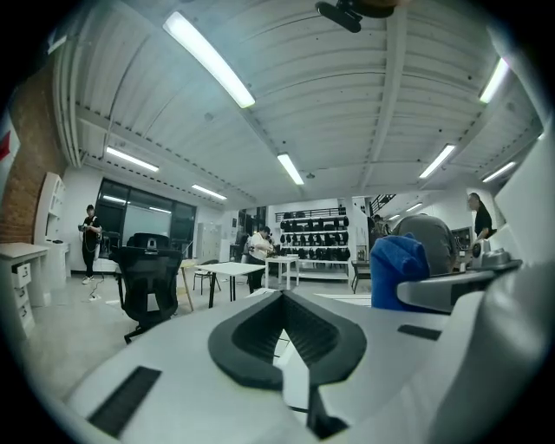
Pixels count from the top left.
[request] Let me know the depth of the spot at pixel (273, 192).
[reply] About 4.45 m.
[request] Let me know the depth of the spot at pixel (336, 257).
[reply] About 3.45 m.
[request] Let me know the depth of the spot at pixel (236, 173).
[reply] About 3.24 m.
[request] Let me know the depth of the spot at pixel (330, 268).
[reply] About 4.24 m.
[request] Let me know the depth of the spot at pixel (338, 272).
[reply] About 3.81 m.
[request] Let me know the depth of the spot at pixel (306, 172).
[reply] About 3.10 m.
[request] I'd like the distance from the camera to the spot at pixel (175, 155).
[reply] About 2.20 m.
[request] distance the spot at pixel (306, 172) and the spot at pixel (338, 272)
[reply] About 3.17 m.
